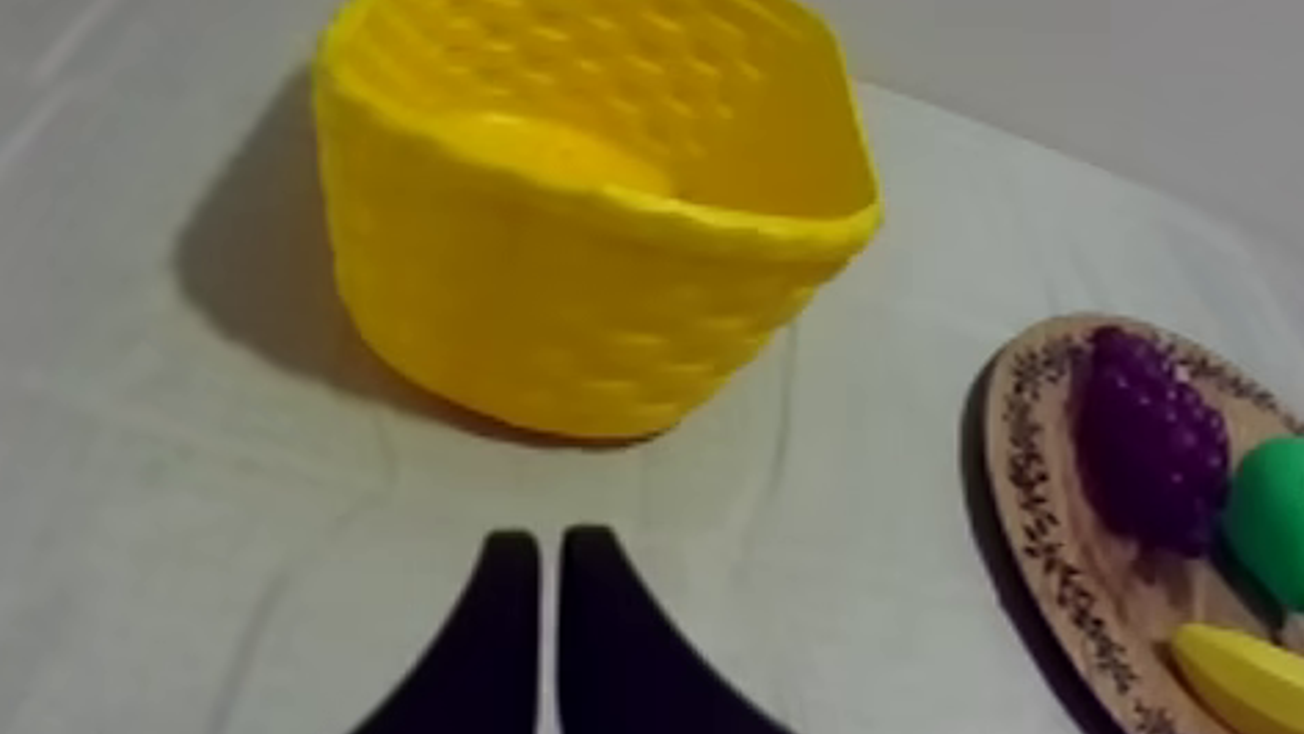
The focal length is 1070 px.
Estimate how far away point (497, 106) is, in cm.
51.3
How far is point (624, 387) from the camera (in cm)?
35.7
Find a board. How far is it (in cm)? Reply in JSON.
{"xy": [1120, 591], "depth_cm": 39.3}
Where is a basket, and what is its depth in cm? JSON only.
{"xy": [605, 258], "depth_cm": 31.0}
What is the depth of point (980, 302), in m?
0.538
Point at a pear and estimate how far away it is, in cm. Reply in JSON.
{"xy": [1286, 509], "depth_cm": 39.6}
